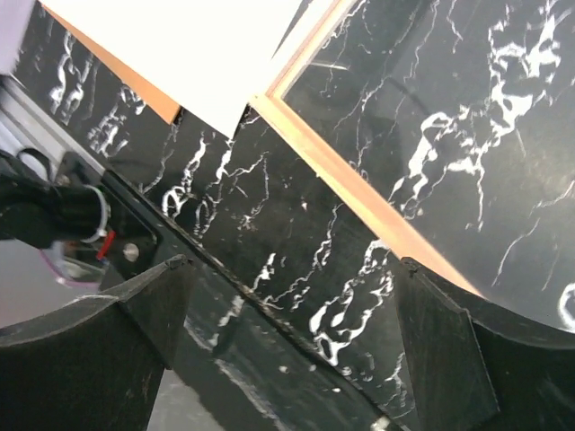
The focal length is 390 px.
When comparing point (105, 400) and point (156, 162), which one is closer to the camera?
point (105, 400)

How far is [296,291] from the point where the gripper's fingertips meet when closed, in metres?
0.20

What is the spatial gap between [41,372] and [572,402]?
83 millimetres

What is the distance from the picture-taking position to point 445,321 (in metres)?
0.09

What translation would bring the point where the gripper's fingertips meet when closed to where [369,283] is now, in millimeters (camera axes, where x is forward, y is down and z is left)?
(157, 35, -64)

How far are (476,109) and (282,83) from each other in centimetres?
16.5

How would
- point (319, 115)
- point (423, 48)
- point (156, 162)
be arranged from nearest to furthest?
point (423, 48), point (319, 115), point (156, 162)

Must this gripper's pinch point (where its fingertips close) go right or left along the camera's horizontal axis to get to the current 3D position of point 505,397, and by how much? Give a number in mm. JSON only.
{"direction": "right", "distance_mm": 37}

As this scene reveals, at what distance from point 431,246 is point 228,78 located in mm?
244

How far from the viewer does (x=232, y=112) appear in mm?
376

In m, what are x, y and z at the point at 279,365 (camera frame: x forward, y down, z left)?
(0.347, 0.134, 0.006)

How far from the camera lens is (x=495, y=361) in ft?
0.22

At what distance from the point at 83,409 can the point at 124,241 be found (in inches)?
15.46

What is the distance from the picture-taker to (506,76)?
25.9 centimetres

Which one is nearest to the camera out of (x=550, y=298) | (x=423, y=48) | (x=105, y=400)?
(x=105, y=400)

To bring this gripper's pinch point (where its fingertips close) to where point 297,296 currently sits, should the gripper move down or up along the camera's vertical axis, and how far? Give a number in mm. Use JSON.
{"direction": "down", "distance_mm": 52}

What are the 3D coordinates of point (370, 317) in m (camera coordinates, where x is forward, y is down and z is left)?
(0.305, 0.081, -0.066)

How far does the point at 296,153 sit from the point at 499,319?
275 mm

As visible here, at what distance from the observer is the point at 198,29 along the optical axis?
15.72 inches

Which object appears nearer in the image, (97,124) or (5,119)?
(97,124)

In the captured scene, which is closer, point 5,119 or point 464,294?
point 464,294

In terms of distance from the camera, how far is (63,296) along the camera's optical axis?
20.15 inches

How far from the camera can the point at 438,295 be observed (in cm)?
9.9

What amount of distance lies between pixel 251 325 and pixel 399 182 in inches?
7.39

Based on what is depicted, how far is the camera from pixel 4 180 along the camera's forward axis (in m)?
0.34

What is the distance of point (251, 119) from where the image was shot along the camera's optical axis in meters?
0.37

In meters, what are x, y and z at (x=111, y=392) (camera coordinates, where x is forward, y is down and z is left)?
(0.091, 0.041, 0.040)
